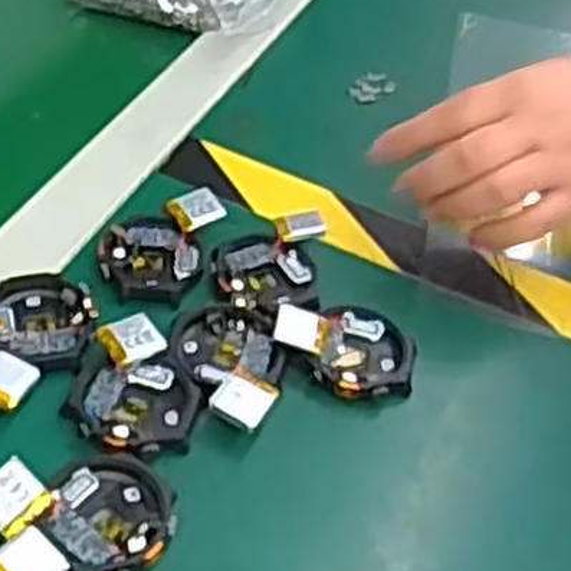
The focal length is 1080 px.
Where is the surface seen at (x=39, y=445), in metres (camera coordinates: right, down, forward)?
(-0.096, 0.061, 0.424)

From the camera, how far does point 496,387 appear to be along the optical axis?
1.602ft

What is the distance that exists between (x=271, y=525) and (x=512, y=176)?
0.623 feet

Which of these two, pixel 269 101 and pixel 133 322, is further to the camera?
pixel 269 101

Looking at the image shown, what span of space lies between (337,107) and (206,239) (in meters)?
0.159

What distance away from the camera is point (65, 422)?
1.428 feet

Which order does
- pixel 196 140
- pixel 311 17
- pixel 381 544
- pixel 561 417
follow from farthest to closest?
pixel 311 17 > pixel 196 140 > pixel 561 417 > pixel 381 544

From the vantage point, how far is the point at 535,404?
48.6 cm

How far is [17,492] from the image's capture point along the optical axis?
1.315 ft

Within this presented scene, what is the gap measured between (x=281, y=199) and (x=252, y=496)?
17.6cm

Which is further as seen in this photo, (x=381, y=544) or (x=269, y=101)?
(x=269, y=101)

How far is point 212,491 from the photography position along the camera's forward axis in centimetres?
43.4

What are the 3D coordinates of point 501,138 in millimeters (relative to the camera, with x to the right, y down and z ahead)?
(99, -68, 497)

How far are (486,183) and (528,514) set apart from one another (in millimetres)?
145

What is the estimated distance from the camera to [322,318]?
488 mm

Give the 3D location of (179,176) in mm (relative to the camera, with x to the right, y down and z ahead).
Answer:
(-56, -58, 569)

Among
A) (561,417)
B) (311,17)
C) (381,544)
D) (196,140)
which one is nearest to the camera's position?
(381,544)

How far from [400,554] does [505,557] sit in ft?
0.133

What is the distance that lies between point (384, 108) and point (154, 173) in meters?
0.155

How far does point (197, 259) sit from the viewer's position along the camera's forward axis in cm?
51.4

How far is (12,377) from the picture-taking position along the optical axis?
1.439ft

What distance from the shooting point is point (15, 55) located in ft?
3.370
